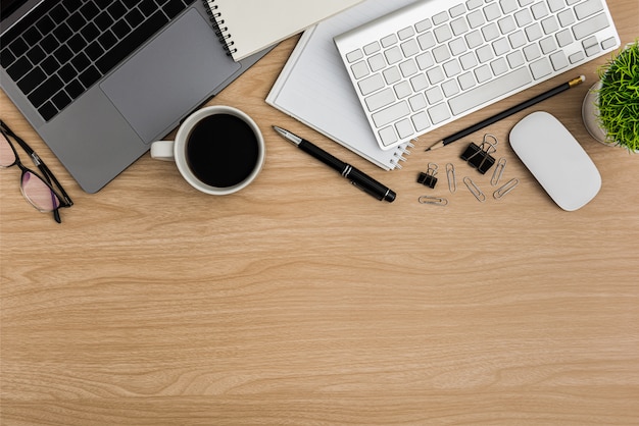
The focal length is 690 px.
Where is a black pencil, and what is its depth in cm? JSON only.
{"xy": [507, 112], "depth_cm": 74.1}
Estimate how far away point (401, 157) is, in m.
0.75
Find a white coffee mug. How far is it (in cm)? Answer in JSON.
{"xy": [215, 150], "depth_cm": 71.1}
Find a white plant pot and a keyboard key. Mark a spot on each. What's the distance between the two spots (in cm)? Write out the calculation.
White plant pot: at (593, 114), depth: about 71.5 cm
Keyboard key: at (490, 91), depth: about 72.9 cm
Difference in the image plane: about 10.6 cm
Depth difference = 72.9 - 71.5 = 1.4 cm
Distance = sqrt(difference in the image plane^2 + depth difference^2) = sqrt(10.6^2 + 1.4^2) = 10.7 cm
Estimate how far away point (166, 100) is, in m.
0.73
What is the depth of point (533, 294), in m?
0.75
